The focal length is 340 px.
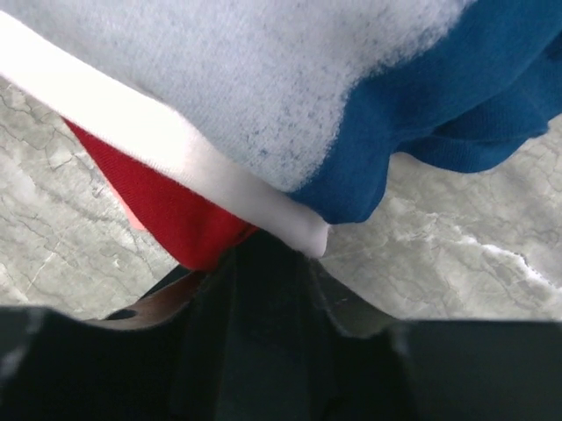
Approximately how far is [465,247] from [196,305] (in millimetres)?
123

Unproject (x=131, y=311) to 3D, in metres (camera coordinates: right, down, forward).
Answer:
(-0.033, 0.022, 0.076)

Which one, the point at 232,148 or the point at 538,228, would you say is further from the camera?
the point at 538,228

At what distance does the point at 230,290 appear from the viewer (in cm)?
13.6

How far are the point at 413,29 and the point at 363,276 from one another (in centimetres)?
11.8

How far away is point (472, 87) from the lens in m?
0.064

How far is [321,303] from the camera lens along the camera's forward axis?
8.5cm

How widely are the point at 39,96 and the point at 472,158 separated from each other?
4.37 inches

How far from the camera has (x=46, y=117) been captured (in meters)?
0.144

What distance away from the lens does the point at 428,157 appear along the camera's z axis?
0.098m

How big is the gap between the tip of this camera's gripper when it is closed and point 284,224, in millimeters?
60

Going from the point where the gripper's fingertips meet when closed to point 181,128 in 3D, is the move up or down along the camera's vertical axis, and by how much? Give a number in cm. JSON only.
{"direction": "up", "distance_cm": 3.7}

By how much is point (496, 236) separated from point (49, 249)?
0.202m

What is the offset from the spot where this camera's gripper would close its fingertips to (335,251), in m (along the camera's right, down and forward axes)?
(0.031, 0.000, 0.004)

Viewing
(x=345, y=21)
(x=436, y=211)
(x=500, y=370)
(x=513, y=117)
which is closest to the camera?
(x=500, y=370)

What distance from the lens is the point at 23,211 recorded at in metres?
0.153

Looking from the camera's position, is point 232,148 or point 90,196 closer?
point 232,148

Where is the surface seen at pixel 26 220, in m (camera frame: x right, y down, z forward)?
(-0.115, 0.004, 0.154)

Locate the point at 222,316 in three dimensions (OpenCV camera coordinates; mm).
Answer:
(-20, 36, 119)

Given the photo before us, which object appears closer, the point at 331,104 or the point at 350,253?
the point at 331,104

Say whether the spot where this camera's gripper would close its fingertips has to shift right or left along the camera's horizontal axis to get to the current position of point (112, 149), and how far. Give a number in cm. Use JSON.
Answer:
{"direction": "left", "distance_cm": 4.1}

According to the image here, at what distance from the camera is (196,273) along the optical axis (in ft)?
0.350

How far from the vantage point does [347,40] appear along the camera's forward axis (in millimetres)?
53

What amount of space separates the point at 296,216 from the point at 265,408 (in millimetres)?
122

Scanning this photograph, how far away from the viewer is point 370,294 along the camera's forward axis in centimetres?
15.8

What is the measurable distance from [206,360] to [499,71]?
0.098m

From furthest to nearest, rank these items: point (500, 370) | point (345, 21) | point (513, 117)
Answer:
point (513, 117), point (345, 21), point (500, 370)
